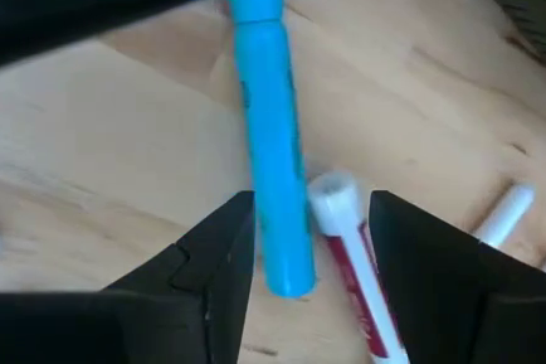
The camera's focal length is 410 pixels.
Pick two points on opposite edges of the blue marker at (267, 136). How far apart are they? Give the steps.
Real size: about 1.6 cm
Edges: (249, 139), (299, 133)
Size in pixels = sqrt((299 - 249)^2 + (139 - 133)^2) = 50 px
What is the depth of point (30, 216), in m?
0.128
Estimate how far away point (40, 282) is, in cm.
13.4
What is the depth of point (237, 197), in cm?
10.1
